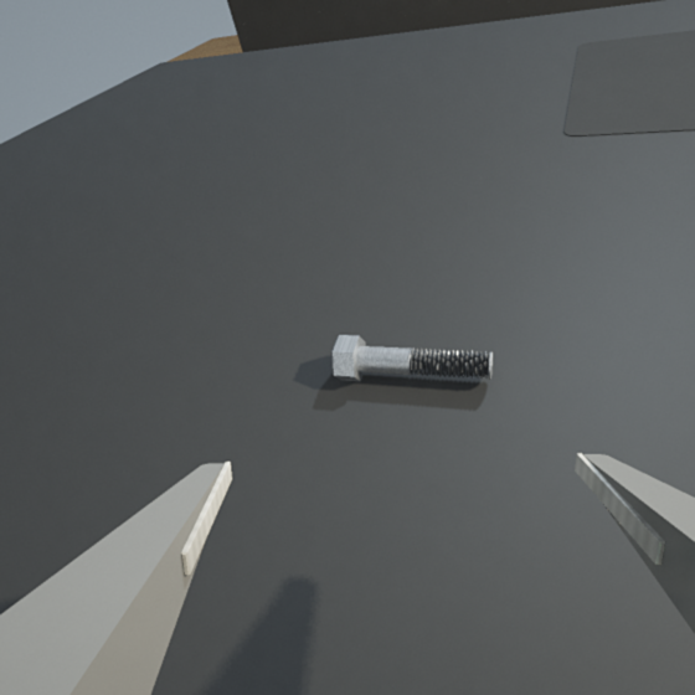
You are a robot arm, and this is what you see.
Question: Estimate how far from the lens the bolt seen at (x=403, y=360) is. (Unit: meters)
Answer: 0.209 meters

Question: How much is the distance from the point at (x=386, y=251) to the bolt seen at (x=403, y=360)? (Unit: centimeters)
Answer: 11.0 centimeters

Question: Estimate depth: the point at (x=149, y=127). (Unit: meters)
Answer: 0.606 meters

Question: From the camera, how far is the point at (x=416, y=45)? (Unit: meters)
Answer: 0.634 meters

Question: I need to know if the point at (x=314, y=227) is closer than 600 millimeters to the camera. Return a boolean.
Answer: True

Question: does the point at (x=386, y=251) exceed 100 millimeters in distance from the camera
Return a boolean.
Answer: True

